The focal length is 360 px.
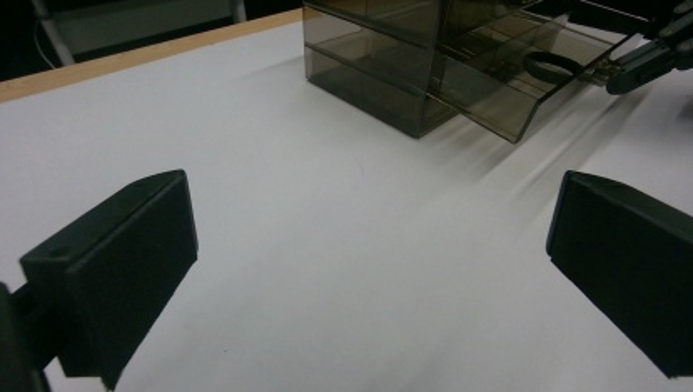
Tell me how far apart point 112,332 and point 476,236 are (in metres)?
0.19

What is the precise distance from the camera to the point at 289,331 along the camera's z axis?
0.537 ft

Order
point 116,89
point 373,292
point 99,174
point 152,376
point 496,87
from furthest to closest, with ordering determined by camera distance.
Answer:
point 116,89, point 99,174, point 496,87, point 373,292, point 152,376

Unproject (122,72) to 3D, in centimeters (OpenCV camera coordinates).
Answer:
(-21.9, -12.1, 35.1)

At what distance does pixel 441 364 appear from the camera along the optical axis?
15.5 centimetres

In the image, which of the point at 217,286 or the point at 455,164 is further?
the point at 455,164

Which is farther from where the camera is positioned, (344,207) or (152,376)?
(344,207)

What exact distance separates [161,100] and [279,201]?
0.17m

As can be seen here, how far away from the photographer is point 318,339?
6.36 inches

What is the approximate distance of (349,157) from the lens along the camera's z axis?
0.26 m

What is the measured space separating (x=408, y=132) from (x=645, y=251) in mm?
221

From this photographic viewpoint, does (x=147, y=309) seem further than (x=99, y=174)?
No

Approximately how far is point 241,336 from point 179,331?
0.03m

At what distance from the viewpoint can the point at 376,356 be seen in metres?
0.16

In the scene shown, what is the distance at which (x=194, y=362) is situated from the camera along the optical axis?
152 millimetres

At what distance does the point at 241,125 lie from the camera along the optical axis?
28.6cm

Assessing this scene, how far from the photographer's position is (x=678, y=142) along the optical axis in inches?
11.33

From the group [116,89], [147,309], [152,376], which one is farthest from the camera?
[116,89]

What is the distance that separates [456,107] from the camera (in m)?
0.24

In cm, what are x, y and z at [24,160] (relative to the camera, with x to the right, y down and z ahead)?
(-22.2, -2.4, 24.7)

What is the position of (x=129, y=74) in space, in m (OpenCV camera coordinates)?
(-0.211, -0.119, 0.349)

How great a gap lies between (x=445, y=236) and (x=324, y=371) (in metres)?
0.10

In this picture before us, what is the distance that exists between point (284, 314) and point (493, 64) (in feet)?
0.86
